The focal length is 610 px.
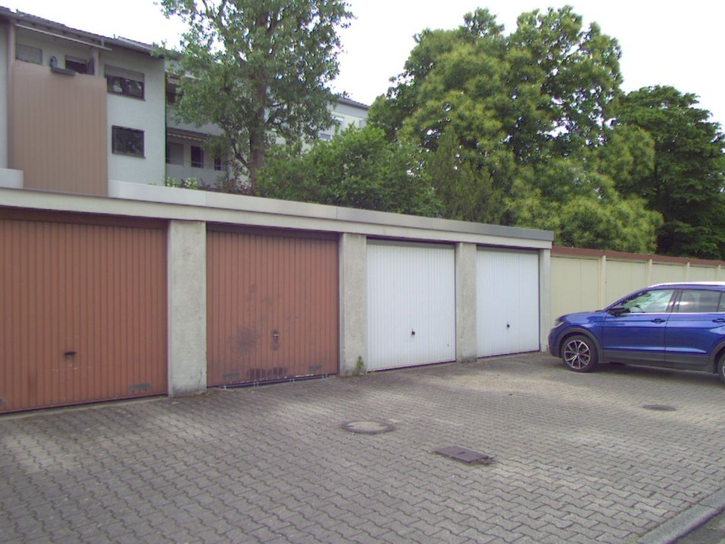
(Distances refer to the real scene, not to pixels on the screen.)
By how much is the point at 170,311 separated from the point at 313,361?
8.50 ft

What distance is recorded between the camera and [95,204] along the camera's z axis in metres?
7.18

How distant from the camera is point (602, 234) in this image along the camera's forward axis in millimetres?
21644

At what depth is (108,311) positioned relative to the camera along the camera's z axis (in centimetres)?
738

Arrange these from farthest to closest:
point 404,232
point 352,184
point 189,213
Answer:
point 352,184, point 404,232, point 189,213

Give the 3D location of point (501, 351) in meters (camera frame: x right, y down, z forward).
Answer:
(2.93, 1.62, 12.97)

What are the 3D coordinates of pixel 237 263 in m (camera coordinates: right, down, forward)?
(-1.81, -0.12, 8.66)

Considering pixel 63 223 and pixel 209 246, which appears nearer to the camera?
pixel 63 223

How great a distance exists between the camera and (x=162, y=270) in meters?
7.88

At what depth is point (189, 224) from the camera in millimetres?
8035

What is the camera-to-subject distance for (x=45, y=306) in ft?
22.6

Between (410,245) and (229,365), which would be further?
(410,245)

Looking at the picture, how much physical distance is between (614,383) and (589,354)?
1389 millimetres

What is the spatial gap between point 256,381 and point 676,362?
6.67m

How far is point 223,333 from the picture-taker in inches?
333

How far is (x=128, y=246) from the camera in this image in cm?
758

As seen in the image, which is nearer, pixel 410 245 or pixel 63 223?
pixel 63 223

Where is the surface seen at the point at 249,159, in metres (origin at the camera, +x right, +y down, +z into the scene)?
(-4.36, -4.15, 23.12)

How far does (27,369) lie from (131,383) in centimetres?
124

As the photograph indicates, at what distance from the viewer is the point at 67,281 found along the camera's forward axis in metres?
7.06

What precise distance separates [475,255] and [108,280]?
7.23 metres

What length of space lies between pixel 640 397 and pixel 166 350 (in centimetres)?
648

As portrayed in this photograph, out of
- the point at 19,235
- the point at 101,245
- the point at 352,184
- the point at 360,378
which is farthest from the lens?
the point at 352,184
